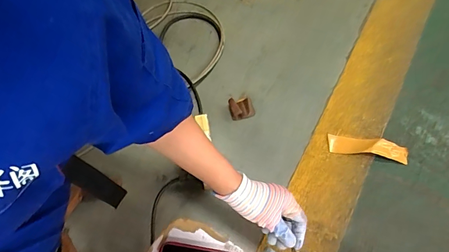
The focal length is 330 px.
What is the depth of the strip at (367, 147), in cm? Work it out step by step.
Endpoints: (327, 140), (408, 154)
True span ≈ 20.5 cm
Span in pixels = √((408 − 327)² + (154 − 140)²) = 82 px
Distance = focal length × true span / span in pixels = 330 × 20.5 / 82 = 82.5 cm
